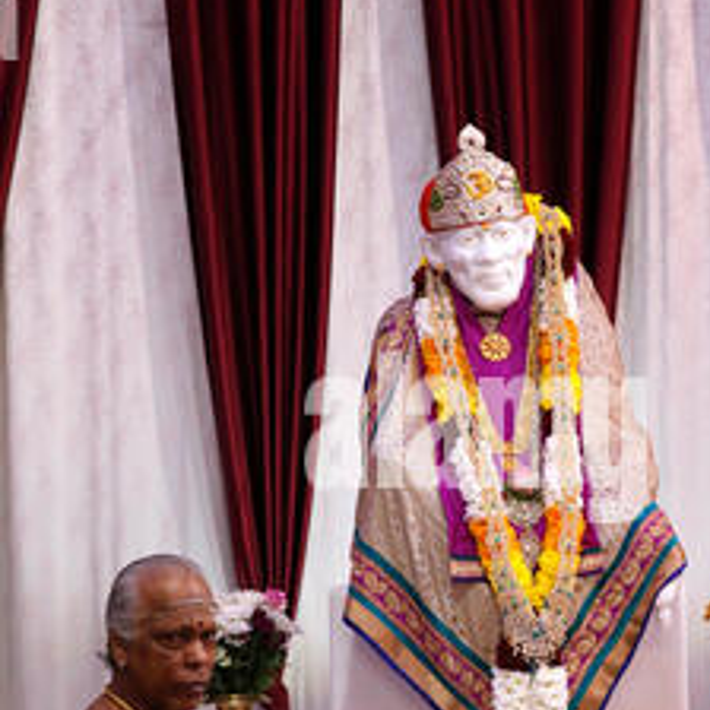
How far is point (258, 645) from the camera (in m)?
6.25
